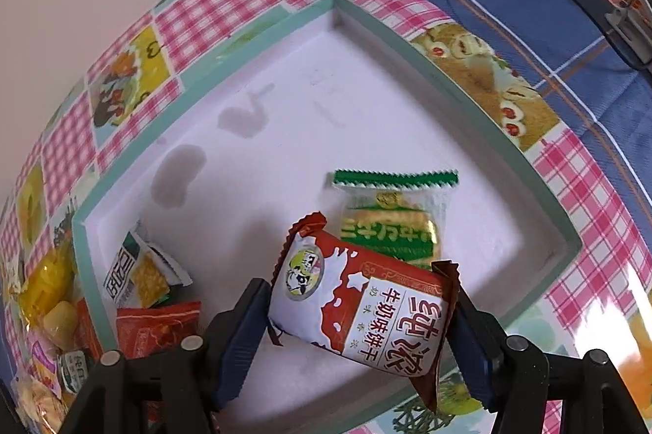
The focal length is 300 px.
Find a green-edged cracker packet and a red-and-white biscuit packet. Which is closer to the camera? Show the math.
Green-edged cracker packet: at (393, 214), depth ≈ 15.1 cm
Red-and-white biscuit packet: at (382, 312), depth ≈ 9.2 cm
Compare the depths: 9.2 < 15.1
Closer to the camera: red-and-white biscuit packet
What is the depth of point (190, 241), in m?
0.177
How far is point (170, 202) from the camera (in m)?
0.187
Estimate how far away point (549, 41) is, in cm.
17.5
